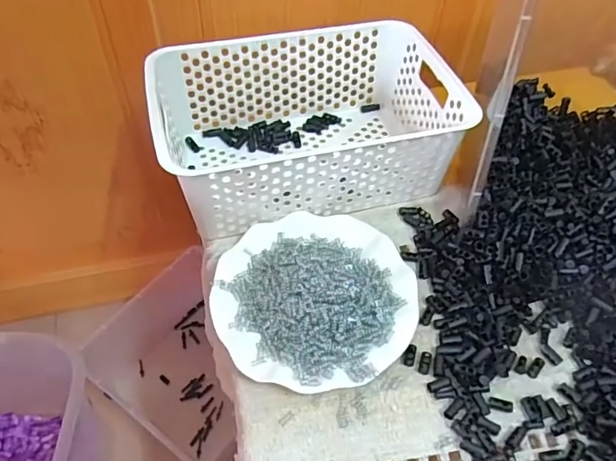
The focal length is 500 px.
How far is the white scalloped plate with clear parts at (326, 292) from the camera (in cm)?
45.4
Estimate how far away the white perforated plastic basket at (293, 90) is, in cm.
55.8
